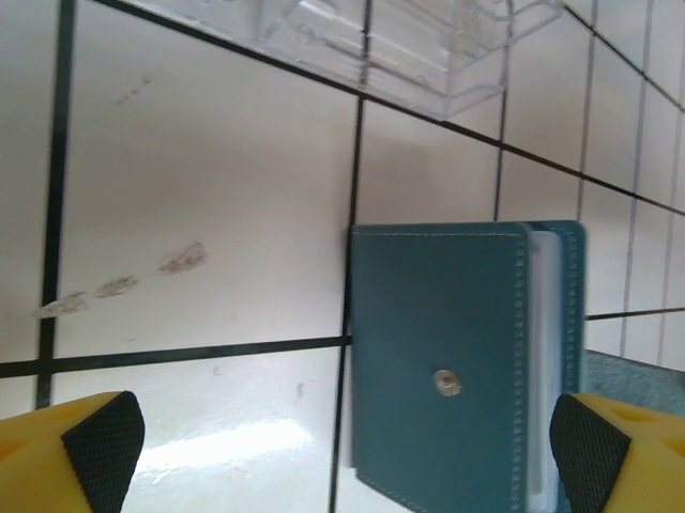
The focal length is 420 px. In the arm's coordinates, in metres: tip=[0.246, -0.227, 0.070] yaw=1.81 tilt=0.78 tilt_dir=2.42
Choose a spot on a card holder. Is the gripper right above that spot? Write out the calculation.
Card holder: pixel (467, 310)
Going straight down, the gripper lands at: (229, 354)
Error right in the image ≈ 0.054 m
Error up in the image ≈ 0.016 m
Image right, in the arm's axes = (cos(yaw), sin(yaw)) = (cos(1.81), sin(1.81)) = (-0.237, 0.972)
Image up, in the arm's axes = (-sin(yaw), cos(yaw)) = (-0.972, -0.237)
Move = error right · image right + error up · image up = 0.054 · (-0.237, 0.972) + 0.016 · (-0.972, -0.237) = (-0.028, 0.049) m
Target = tip + move = (0.246, -0.227) + (-0.028, 0.049) = (0.218, -0.178) m
Distance to move = √((-0.028)² + 0.049²) = 0.056 m
Lined up (within 0.02 m)? 0.056 ≥ 0.02, so no
